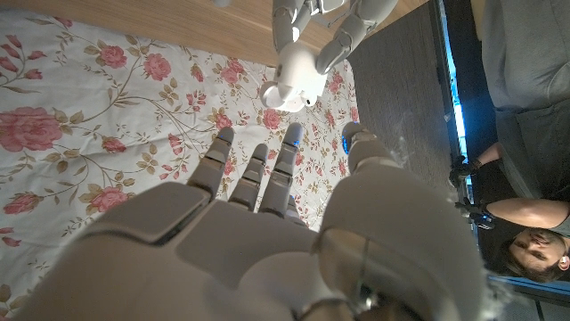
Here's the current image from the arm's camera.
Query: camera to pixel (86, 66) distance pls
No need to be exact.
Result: 17 inches.
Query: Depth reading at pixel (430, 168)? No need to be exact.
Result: 65 inches.
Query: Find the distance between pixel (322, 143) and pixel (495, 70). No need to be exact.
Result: 45 inches.
